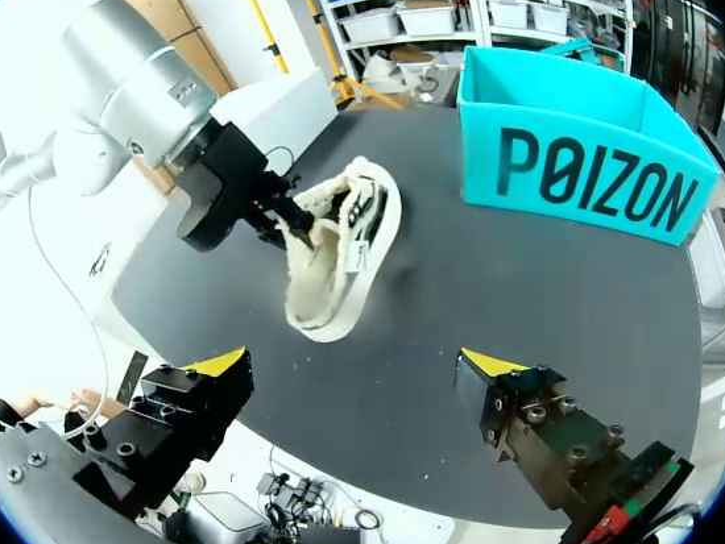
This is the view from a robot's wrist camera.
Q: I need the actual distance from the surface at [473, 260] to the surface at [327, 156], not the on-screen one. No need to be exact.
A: 14 inches
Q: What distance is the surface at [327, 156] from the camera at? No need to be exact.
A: 21 inches
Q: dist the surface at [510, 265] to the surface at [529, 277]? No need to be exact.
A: 1 inch
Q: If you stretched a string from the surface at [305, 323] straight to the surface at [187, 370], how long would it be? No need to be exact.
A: 8 inches
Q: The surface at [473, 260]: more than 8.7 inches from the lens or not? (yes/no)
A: yes
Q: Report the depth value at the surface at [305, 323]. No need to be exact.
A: 11 inches
